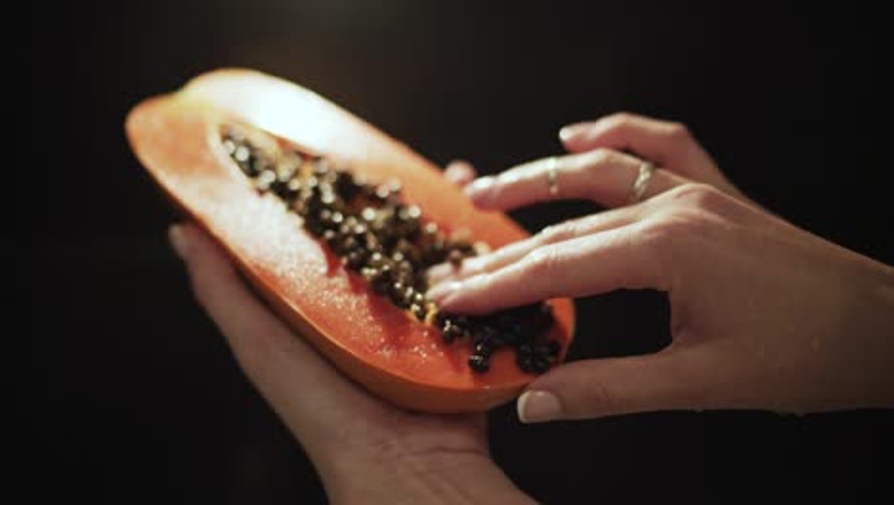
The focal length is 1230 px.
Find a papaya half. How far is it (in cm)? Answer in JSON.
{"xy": [333, 268], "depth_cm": 43.5}
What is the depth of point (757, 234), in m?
0.39
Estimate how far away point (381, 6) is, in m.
0.61
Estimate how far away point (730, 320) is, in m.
0.38
